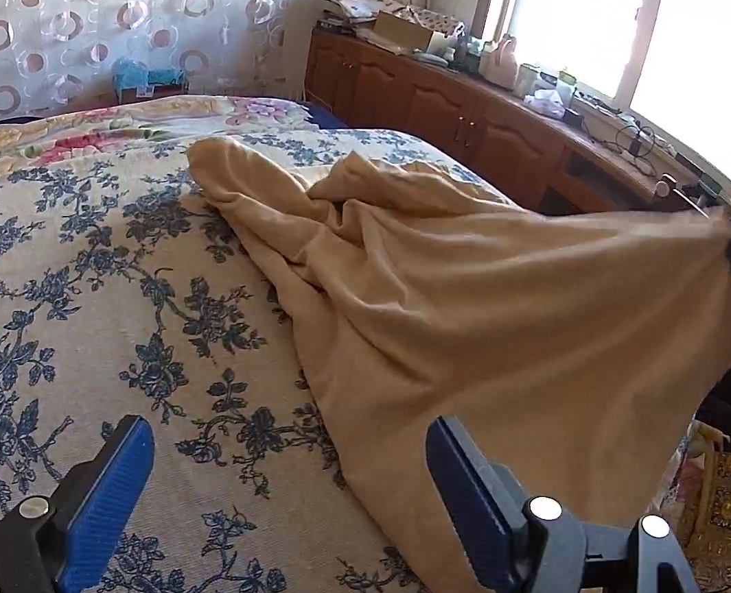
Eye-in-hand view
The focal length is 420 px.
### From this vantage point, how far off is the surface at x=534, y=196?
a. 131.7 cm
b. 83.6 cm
a.

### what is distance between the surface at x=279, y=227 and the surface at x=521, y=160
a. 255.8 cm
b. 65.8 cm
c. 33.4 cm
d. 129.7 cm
d.

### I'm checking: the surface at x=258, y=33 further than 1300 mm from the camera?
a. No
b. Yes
b.

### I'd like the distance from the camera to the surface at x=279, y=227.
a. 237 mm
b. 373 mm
a.

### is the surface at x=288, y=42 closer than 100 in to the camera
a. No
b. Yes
b.

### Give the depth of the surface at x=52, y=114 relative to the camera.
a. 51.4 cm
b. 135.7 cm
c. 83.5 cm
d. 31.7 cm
b.

